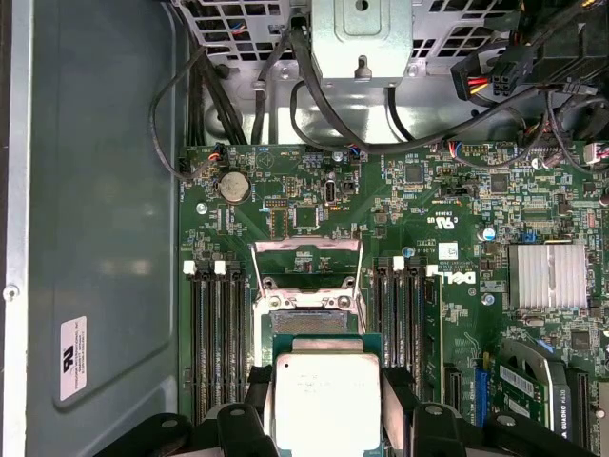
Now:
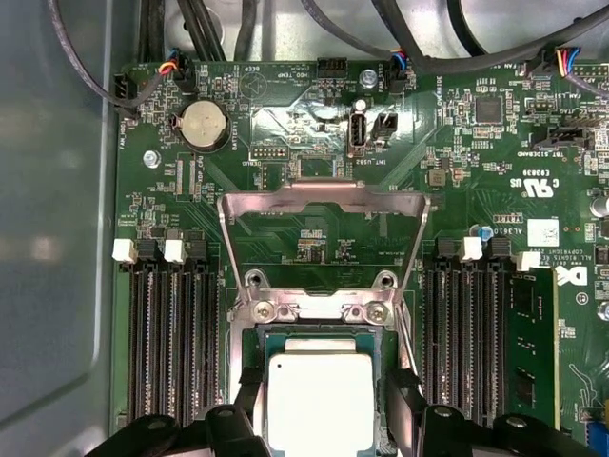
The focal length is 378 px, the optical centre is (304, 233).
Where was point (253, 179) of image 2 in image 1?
[266, 220]
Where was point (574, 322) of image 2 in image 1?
[467, 306]
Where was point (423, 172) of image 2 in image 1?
[373, 214]
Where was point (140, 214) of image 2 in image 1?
[194, 243]
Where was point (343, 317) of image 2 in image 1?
[323, 306]
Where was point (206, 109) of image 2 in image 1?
[236, 178]
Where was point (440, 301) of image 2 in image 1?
[383, 295]
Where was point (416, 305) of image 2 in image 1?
[369, 297]
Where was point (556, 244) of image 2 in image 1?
[456, 258]
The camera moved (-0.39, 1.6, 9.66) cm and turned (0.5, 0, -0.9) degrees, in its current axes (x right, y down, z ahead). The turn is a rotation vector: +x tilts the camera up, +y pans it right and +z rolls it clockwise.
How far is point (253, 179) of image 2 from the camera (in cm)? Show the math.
Match in image 1: (266, 220)
Lens distortion: small
Without the rotation = (266, 220) rotated by (-0.5, 0, 0.9) degrees = (266, 223)
Shift in y = 223 − 179 = 44 px
Pixels from centre = 223 − 233 = -10 px
Depth = (focal length × move down − pixels from centre × move ahead) ÷ shift = (378 × 1.6 − (-10) × 9.66) ÷ 44 = (604.8 − (-96.6)) ÷ 44 = 701.4 ÷ 44 = 15.9 cm
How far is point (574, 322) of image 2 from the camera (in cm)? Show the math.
Match in image 1: (467, 306)
Lens distortion: small
Without the rotation = (467, 306) rotated by (-0.5, 0, 0.9) degrees = (466, 312)
Shift in x = 466 − 574 = -108 px
Pixels from centre = 466 − 304 = 162 px
Depth = (focal length × move right − pixels from centre × move ahead) ÷ shift = (378 × (-0.39) − 162 × 9.66) ÷ (-108) = (-147.42 − 1564.92) ÷ (-108) = -1712.34 ÷ (-108) = 15.9 cm
